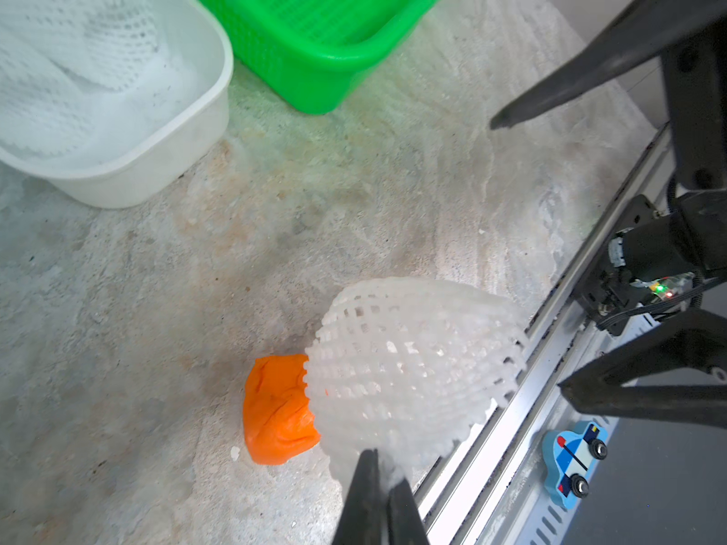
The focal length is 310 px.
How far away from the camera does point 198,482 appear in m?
0.210

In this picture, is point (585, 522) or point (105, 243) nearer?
point (105, 243)

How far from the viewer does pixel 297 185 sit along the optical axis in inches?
11.31

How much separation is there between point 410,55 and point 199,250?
31.5cm

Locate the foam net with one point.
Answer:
[412,358]

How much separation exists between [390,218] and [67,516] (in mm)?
308

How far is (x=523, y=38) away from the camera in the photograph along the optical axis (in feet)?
1.443

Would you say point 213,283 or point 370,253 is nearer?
point 213,283

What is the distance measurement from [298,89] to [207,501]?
0.311m

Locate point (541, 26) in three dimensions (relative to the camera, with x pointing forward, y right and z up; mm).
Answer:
(461, 267, 344)

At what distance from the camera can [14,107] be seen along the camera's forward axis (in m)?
0.227

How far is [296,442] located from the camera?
18.7 cm

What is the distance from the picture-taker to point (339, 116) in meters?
0.320

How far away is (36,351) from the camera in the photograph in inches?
8.09

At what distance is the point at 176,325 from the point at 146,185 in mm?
100

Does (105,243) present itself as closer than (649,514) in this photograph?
Yes

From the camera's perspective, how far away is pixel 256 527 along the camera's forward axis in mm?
212

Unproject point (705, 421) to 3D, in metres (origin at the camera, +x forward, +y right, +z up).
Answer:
(0.099, 0.119, -0.048)
